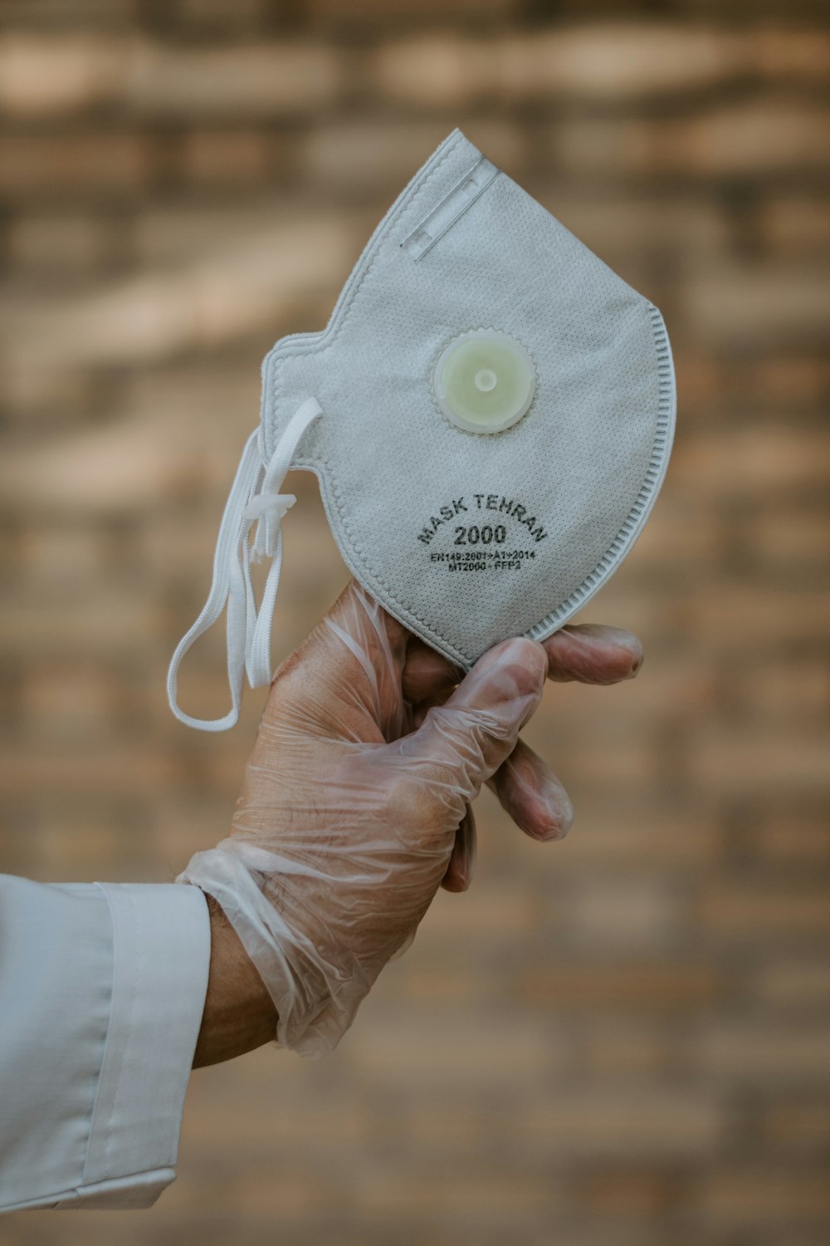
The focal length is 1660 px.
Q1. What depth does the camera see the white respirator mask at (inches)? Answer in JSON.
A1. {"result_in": 22.2}

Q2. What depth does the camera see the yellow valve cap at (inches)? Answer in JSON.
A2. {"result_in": 22.0}

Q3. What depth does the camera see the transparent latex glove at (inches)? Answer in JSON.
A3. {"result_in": 22.1}

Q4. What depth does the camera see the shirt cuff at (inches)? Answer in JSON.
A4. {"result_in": 21.4}

